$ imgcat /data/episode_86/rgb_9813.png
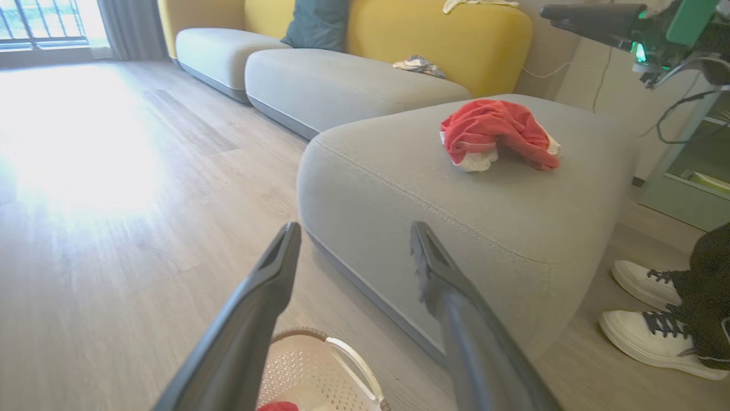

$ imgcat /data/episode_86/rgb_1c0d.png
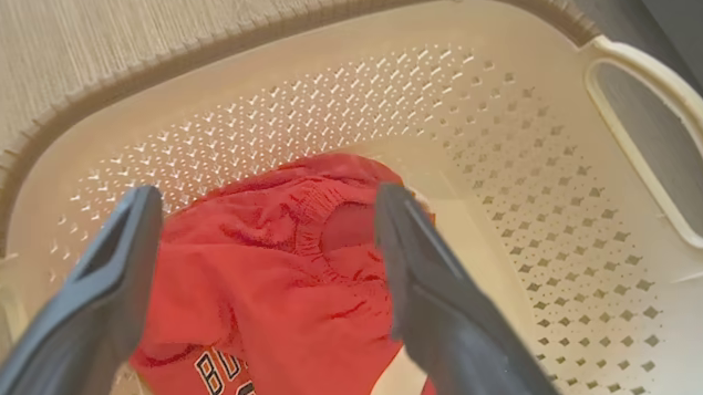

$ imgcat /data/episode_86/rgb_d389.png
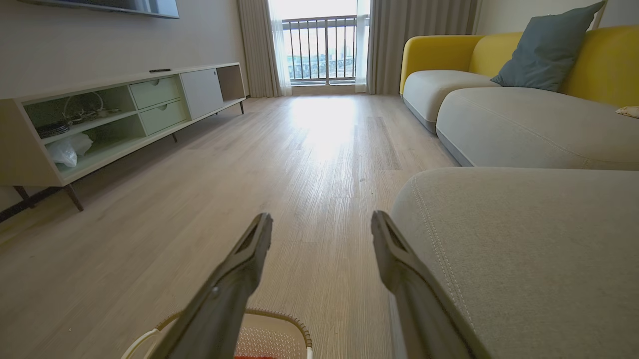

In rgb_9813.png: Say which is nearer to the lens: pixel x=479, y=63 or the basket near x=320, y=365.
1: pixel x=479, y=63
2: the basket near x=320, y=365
2
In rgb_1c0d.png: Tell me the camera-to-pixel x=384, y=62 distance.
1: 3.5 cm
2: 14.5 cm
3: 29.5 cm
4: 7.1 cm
3
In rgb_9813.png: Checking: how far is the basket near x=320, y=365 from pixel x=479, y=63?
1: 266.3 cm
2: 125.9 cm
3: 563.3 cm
2
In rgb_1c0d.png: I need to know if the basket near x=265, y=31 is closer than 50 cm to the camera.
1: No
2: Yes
2
